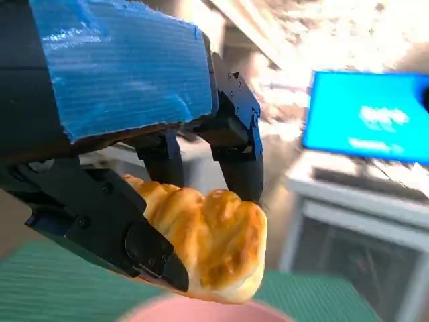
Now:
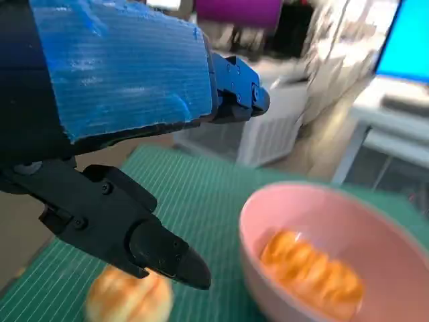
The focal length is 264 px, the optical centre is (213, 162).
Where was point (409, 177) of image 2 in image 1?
[354, 245]
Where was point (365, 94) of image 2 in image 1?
[297, 168]
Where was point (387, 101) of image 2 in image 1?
[317, 173]
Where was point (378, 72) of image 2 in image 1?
[306, 147]
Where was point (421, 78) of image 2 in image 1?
[343, 150]
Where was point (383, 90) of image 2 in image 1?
[312, 163]
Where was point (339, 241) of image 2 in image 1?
out of view
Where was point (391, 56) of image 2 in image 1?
[313, 133]
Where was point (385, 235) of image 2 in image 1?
out of view
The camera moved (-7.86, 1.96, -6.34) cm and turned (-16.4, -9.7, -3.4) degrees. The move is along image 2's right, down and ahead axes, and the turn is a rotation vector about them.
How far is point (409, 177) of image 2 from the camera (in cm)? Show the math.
Same point in image 1: (354, 245)
Lens distortion: small
With the camera's turn undone = (354, 245) rotated by (16.4, 9.7, 3.4) degrees = (404, 181)
Disparity in x = 404 − 409 = -5 px, too small to triangulate
Depth by eye ≈ 123.7 cm
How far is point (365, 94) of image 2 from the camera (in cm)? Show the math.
Same point in image 1: (297, 168)
Lens distortion: small
With the camera's turn undone = (297, 168) rotated by (16.4, 9.7, 3.4) degrees = (356, 95)
Disparity in x = 356 − 365 = -9 px, too small to triangulate
Depth by eye ≈ 113.3 cm
